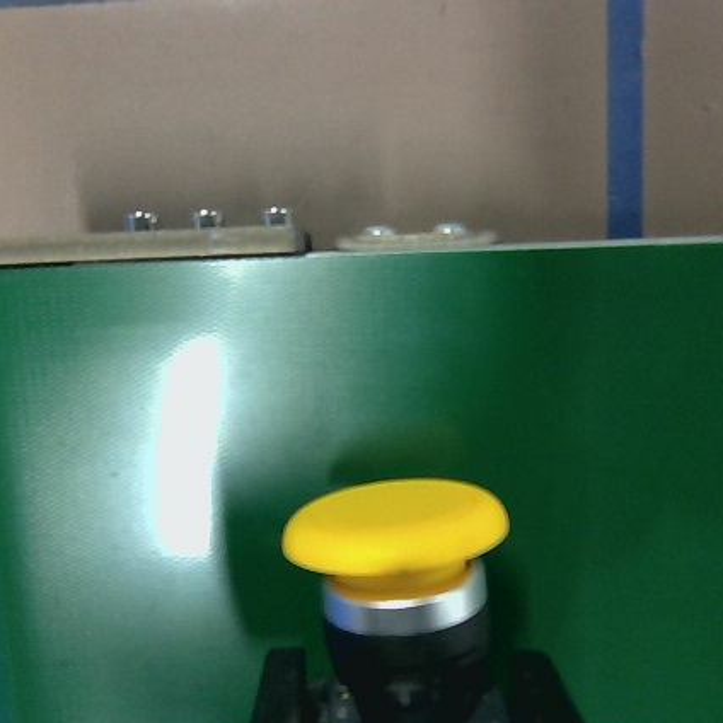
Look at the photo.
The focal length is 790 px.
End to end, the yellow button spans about 4.1cm.
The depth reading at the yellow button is 14.3cm.
